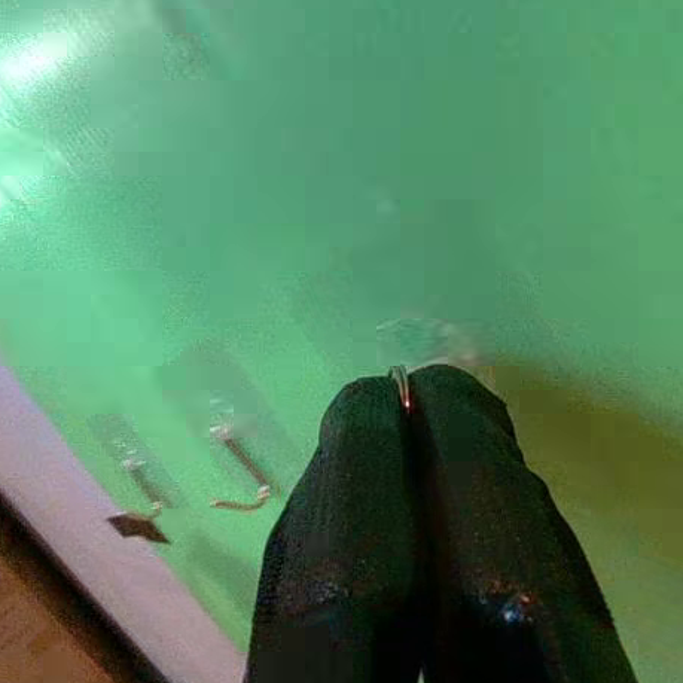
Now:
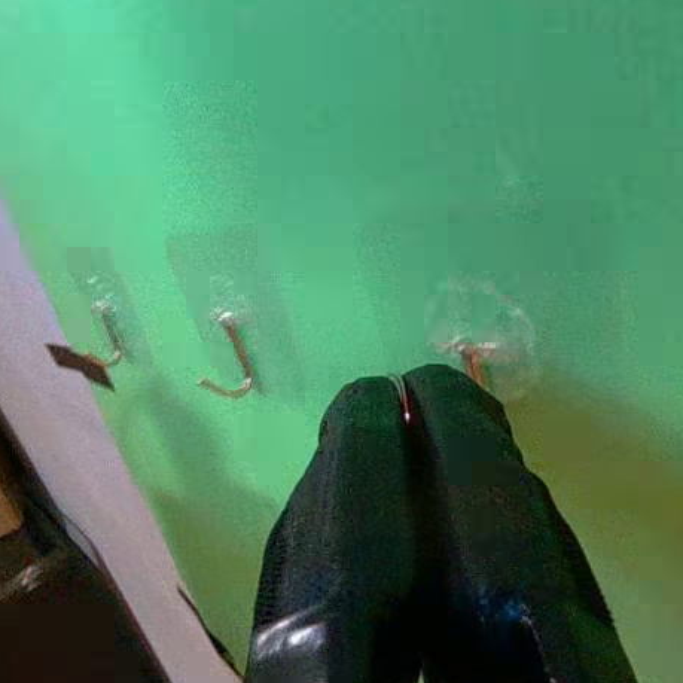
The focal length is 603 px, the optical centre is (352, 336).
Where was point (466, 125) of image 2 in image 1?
[327, 173]
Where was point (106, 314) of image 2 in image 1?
[134, 468]
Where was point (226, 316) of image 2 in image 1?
[224, 432]
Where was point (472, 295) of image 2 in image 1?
[403, 327]
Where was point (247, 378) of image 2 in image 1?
[262, 487]
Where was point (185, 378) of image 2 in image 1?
[219, 508]
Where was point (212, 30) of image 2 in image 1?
[116, 179]
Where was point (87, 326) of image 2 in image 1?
[125, 486]
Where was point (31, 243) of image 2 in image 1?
[63, 426]
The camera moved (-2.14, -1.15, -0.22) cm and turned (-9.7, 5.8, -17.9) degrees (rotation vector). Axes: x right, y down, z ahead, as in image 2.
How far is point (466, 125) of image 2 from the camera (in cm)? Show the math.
In image 1: (327, 173)
Lens distortion: small
Without the rotation = (327, 173) rotated by (9.7, -5.8, 17.9) degrees = (334, 48)
Parallax in x = 334 − 466 = -132 px
Pixels from centre = 334 − 352 = -18 px
Depth = (focal length × move right − pixels from centre × move ahead) / parallax = (603 × (-2.14) − (-18) × (-0.22)) / (-132) = (-1290.42 − 3.96) / (-132) = -1294.38 / (-132) = 9.8 cm
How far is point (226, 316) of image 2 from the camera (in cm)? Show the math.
In image 1: (224, 432)
Lens distortion: small
Without the rotation = (224, 432) rotated by (9.7, -5.8, 17.9) degrees = (152, 278)
Parallax in x = 152 − 226 = -74 px
Pixels from centre = 152 − 352 = -200 px
Depth = (focal length × move right − pixels from centre × move ahead) / parallax = (603 × (-2.14) − (-200) × (-0.22)) / (-74) = (-1290.42 − 44) / (-74) = -1334.42 / (-74) = 18.0 cm
